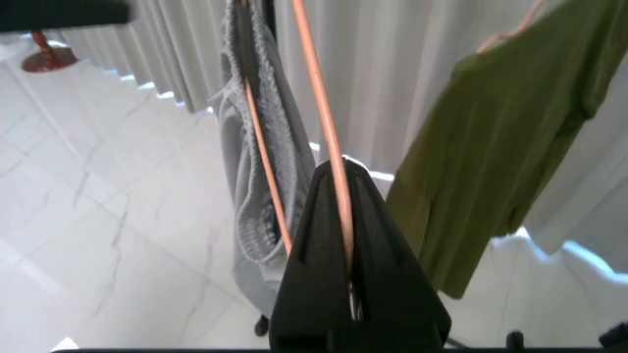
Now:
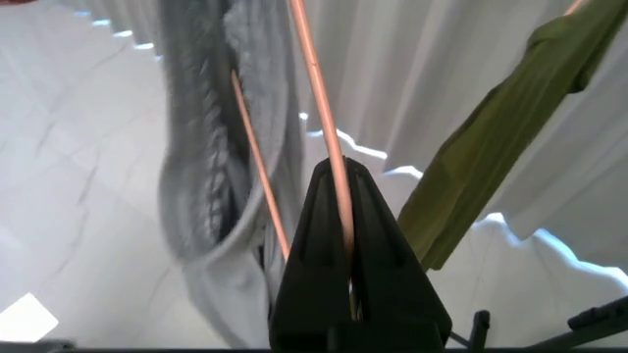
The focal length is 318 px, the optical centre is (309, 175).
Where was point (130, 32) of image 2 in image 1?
[153, 84]
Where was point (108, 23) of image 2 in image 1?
[133, 77]
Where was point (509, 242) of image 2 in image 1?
[537, 258]
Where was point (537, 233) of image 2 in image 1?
[566, 246]
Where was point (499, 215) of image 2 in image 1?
[523, 230]
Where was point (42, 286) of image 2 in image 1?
[82, 328]
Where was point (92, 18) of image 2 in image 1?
[120, 74]
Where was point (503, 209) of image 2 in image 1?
[525, 223]
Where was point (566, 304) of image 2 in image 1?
[607, 321]
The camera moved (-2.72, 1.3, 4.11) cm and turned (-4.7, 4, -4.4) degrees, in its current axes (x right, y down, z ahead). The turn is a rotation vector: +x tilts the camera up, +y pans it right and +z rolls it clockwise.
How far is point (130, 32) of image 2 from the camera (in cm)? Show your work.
In image 1: (153, 84)
Lens distortion: small
Corrected for the turn = (153, 84) rotated by (4.7, -4, 4.4) degrees = (128, 37)
Shift in y = 37 - 32 = 5 px, too small to triangulate
Depth ≈ 195.4 cm
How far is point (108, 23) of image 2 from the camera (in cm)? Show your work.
In image 1: (133, 77)
Lens distortion: small
Corrected for the turn = (133, 77) rotated by (4.7, -4, 4.4) degrees = (106, 27)
Shift in y = 27 - 23 = 4 px, too small to triangulate
Depth ≈ 202.4 cm
